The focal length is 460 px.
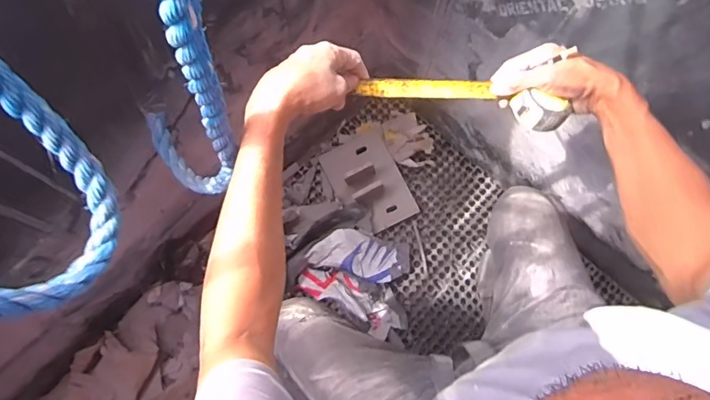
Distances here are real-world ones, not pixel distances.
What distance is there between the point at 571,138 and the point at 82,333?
46.46 inches

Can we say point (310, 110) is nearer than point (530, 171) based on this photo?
Yes

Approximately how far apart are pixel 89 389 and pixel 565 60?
1.227 meters

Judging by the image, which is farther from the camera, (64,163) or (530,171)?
(530,171)

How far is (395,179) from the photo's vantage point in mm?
1231

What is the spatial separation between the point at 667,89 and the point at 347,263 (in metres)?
0.739

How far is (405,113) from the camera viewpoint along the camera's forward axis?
1313 mm

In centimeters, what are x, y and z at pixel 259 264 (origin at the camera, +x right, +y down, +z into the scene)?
(-9.0, 6.0, 43.3)

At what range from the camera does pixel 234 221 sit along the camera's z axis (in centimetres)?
44.0

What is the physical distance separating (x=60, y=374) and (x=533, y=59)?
1196mm

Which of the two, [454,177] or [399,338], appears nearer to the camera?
[399,338]

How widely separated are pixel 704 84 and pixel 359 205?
769mm

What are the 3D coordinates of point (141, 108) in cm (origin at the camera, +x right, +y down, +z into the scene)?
(-36.1, -15.5, 77.9)

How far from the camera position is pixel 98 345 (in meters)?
1.099

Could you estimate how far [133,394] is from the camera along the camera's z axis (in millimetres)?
1090

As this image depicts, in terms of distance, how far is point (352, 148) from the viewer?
125.2 cm

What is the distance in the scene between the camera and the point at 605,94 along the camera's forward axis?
0.532 metres

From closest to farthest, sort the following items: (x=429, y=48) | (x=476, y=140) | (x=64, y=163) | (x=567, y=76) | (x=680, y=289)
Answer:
1. (x=64, y=163)
2. (x=680, y=289)
3. (x=567, y=76)
4. (x=429, y=48)
5. (x=476, y=140)

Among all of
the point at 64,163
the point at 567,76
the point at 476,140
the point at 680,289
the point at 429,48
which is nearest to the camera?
the point at 64,163

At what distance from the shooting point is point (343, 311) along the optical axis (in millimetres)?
1190

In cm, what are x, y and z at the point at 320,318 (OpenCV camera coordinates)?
(-5.6, 19.1, 74.2)

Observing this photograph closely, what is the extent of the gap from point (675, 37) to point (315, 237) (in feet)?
2.565

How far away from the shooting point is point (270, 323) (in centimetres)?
44.5
